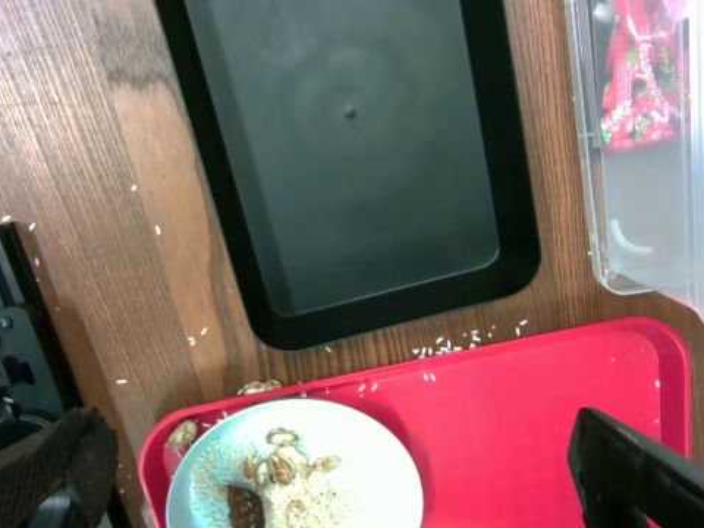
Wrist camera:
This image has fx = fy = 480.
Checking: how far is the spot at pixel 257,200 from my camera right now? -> 0.316 metres
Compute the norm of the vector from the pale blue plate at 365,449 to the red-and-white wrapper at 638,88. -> 0.300 metres
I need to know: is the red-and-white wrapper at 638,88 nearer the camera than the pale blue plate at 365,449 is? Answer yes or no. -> Yes
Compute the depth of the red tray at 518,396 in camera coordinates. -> 0.364 metres
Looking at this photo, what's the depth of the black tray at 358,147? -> 0.315 metres
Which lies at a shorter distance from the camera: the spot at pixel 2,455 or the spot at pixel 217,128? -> The spot at pixel 2,455
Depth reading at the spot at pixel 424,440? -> 0.364 metres
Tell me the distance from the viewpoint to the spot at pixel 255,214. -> 0.317 metres
